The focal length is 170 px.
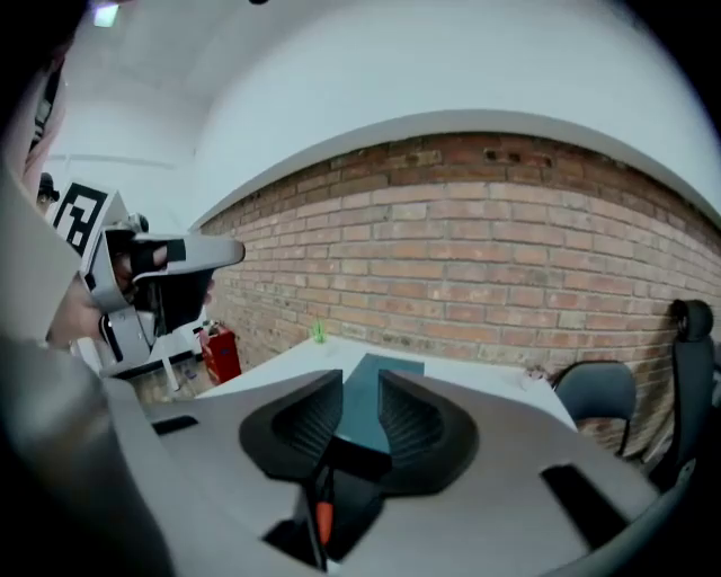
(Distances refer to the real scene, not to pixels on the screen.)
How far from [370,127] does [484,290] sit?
555 mm

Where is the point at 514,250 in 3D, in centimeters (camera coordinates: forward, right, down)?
(37.0, 41.5, -9.8)

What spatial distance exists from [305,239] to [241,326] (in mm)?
833

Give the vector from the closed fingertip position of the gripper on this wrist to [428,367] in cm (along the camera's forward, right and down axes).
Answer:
(34.5, 20.0, 18.5)

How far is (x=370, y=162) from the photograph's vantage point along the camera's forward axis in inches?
20.13

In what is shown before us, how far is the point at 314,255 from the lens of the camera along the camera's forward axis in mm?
657

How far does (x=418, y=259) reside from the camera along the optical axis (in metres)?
0.492

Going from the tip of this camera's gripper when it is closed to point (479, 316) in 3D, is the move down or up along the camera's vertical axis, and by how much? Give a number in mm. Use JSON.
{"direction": "down", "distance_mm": 32}

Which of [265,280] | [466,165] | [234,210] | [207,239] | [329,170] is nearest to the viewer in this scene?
[207,239]

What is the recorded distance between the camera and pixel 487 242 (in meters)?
0.401

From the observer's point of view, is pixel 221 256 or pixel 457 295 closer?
pixel 221 256

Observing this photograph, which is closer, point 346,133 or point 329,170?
point 346,133

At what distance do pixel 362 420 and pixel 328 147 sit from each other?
0.705 metres

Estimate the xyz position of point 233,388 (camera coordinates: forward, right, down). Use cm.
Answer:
(31.9, -31.2, 24.8)

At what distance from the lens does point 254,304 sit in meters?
0.902

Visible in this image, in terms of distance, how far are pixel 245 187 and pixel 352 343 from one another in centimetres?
87.8

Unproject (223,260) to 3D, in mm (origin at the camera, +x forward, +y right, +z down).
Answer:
(130, -127, -23)

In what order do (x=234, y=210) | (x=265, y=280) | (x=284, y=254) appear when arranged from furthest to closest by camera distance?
(x=234, y=210), (x=265, y=280), (x=284, y=254)

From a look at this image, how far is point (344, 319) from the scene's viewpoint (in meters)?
0.629

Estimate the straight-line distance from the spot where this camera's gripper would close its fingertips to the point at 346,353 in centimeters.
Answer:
46.0

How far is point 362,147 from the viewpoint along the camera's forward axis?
0.467 metres

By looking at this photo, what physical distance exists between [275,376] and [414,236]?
1.828ft

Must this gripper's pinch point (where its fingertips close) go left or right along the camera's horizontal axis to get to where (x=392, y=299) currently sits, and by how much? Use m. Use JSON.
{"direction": "right", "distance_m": 0.104}

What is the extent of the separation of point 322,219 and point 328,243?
10.3 cm

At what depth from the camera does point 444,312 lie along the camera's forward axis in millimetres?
474

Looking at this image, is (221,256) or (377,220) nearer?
(221,256)

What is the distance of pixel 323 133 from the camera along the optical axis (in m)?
0.418
